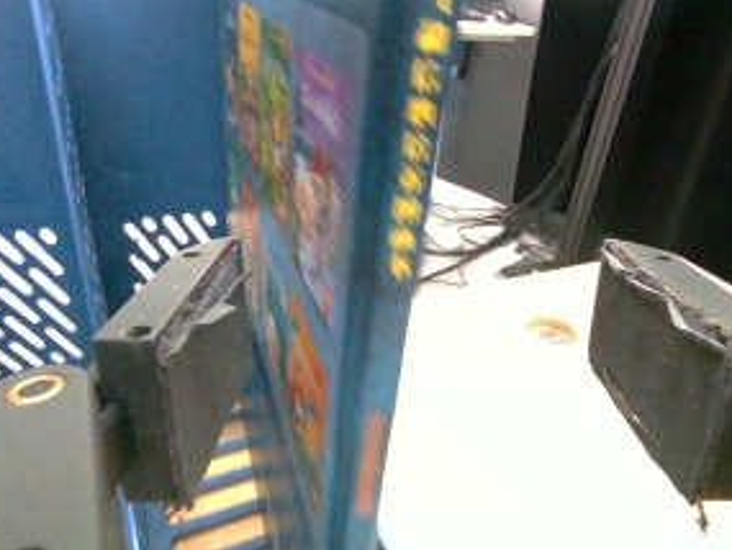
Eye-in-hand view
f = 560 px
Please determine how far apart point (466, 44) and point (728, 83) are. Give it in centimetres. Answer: 88.7
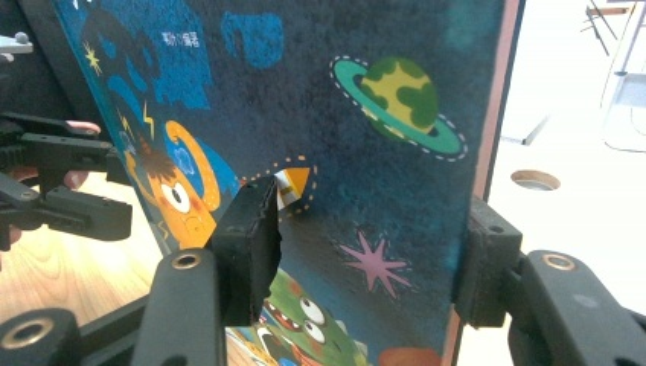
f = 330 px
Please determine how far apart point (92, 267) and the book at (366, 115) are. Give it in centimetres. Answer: 35.5
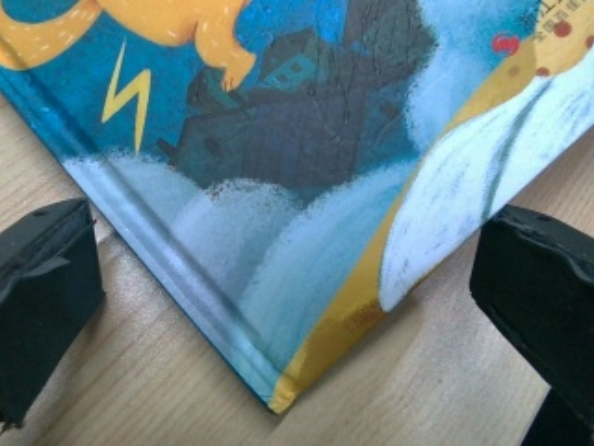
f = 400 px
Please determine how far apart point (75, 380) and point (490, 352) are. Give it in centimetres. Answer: 10.2
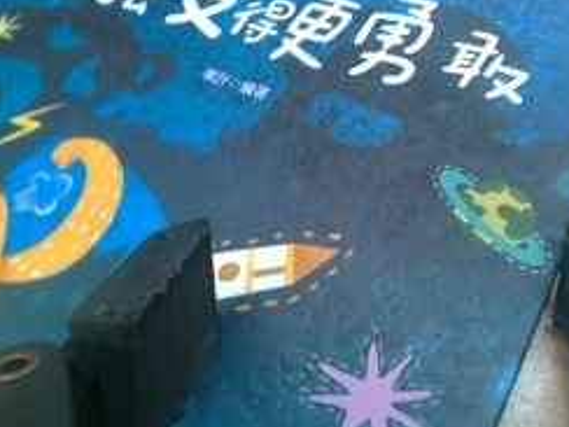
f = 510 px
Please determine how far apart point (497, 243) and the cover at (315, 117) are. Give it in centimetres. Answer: 5.6
